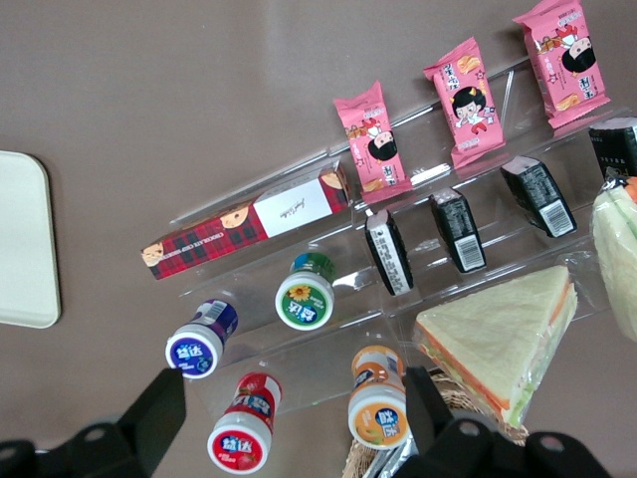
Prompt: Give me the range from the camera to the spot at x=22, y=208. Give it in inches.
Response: Roughly 21.5 in.

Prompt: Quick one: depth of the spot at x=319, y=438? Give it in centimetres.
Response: The spot at x=319, y=438 sits about 59.9 cm away.

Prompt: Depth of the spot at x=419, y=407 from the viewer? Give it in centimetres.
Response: Roughly 11.5 cm from the viewpoint.

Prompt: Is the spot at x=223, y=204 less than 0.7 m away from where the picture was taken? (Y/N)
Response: Y

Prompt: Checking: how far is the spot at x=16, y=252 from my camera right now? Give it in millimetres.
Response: 567 mm from the camera.

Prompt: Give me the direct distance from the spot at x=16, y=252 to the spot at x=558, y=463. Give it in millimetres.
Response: Best guess: 704 mm.

